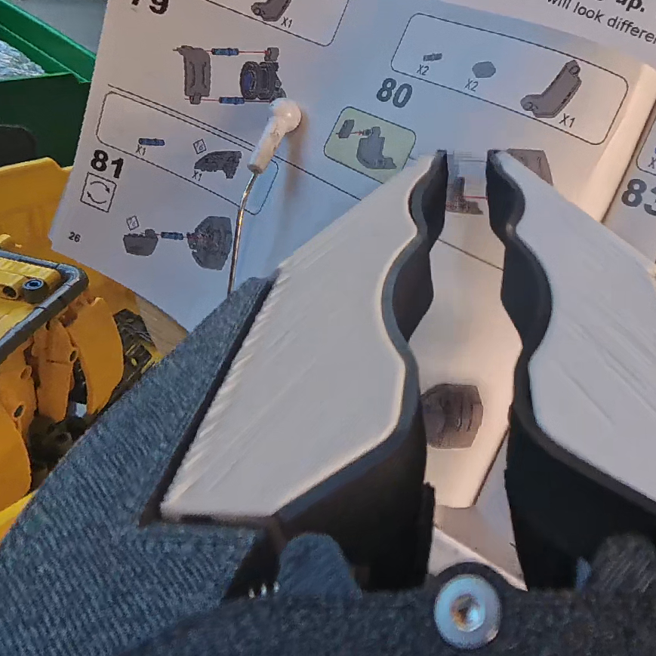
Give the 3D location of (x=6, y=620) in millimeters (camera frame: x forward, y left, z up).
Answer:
(69, 26, -24)

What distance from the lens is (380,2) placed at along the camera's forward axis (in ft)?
0.57

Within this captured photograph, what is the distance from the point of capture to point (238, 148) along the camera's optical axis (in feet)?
0.68

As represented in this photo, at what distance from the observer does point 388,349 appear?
84mm

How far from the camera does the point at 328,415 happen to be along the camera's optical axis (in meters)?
0.08

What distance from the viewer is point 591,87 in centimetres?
13.4

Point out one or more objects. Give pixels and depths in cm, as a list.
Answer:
- booklet (237, 120): 20.5 cm

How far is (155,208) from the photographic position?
225mm

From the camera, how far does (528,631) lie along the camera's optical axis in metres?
0.05

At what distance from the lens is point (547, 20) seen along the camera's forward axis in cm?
14.7
